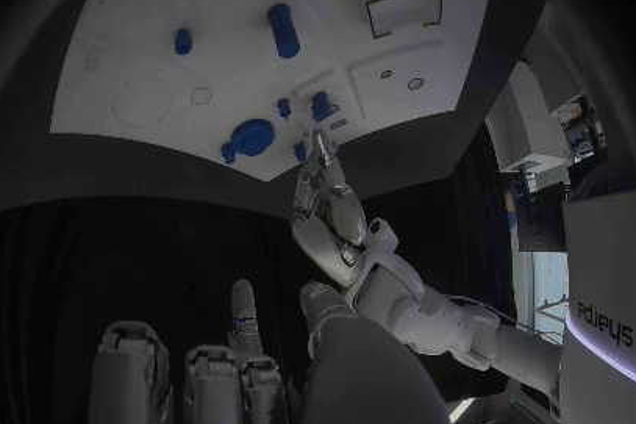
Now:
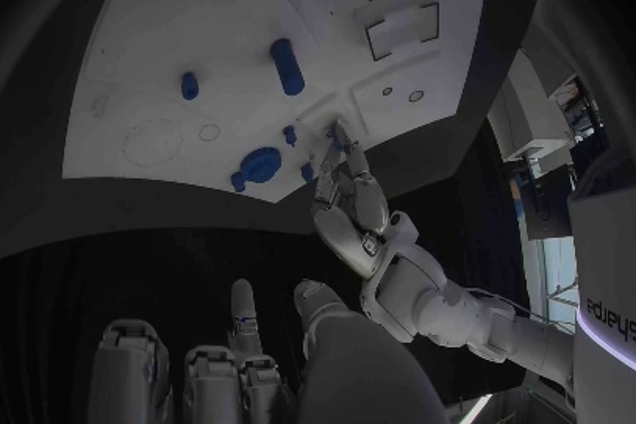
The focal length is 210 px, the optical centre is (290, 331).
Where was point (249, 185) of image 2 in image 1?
[239, 157]
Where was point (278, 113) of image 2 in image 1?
[273, 83]
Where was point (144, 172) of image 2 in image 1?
[132, 133]
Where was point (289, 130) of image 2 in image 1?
[284, 103]
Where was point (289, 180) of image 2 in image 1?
[282, 158]
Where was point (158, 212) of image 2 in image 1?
[145, 178]
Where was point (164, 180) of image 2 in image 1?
[153, 143]
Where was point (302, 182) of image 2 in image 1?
[295, 162]
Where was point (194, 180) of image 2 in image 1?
[183, 147]
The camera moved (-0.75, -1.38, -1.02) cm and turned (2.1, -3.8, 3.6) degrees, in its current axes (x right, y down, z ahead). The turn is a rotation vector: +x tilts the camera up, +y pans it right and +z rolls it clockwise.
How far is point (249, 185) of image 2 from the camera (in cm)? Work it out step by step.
Match in image 1: (239, 157)
Lens distortion: too large to triangulate
Depth ≈ 32.3 cm
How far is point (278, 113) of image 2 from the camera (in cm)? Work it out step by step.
Match in image 1: (273, 83)
Lens distortion: too large to triangulate
Depth ≈ 19.1 cm
